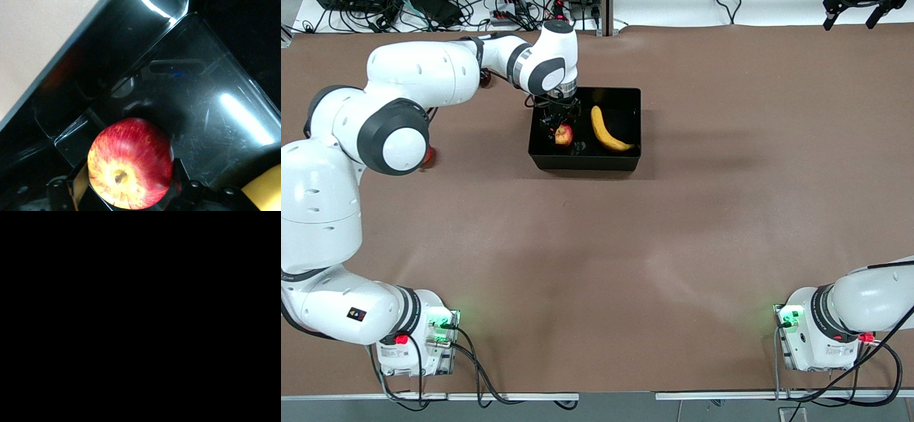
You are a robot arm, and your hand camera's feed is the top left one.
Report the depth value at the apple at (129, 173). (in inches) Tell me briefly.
Close to 4.9 in.
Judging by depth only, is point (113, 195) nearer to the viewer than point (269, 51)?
No
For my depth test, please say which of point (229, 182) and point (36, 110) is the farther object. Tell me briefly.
That's point (229, 182).
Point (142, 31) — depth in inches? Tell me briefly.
I'd estimate 4.7 in.
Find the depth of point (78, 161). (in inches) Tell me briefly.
Approximately 8.3 in.
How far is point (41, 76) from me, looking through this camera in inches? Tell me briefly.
Looks like 3.2 in.
